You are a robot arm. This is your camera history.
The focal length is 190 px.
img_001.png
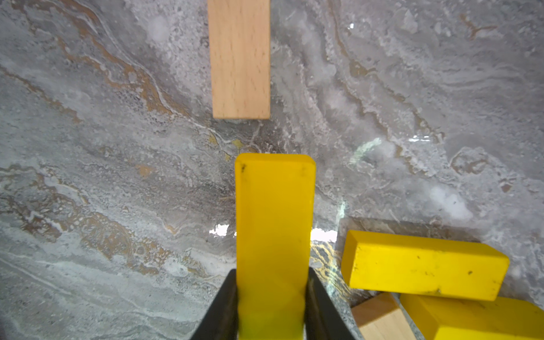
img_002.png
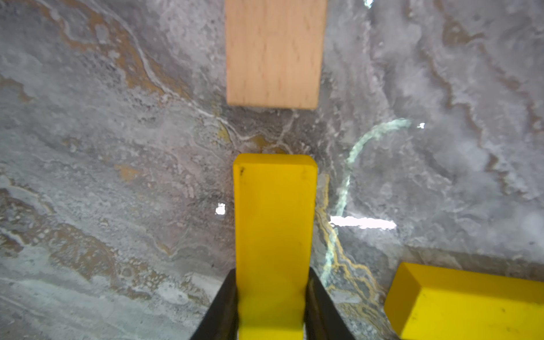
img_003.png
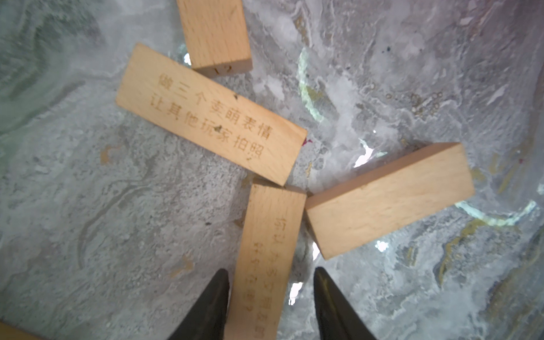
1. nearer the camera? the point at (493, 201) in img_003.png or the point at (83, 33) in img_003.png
the point at (83, 33) in img_003.png
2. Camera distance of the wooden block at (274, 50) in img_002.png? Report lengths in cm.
~5.7 cm
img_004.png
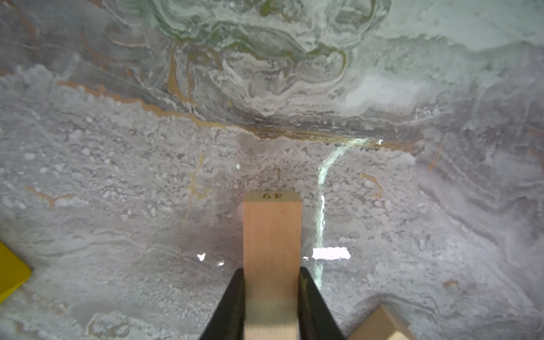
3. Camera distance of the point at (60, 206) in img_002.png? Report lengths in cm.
~9.2 cm
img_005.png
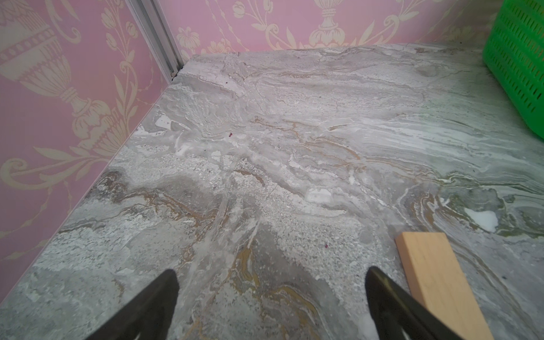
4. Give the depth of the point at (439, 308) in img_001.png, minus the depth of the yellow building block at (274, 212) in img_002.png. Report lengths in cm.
4.4 cm
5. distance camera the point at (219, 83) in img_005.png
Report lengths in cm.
~32.1 cm
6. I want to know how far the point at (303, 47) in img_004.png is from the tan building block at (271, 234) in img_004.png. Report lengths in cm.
~7.6 cm
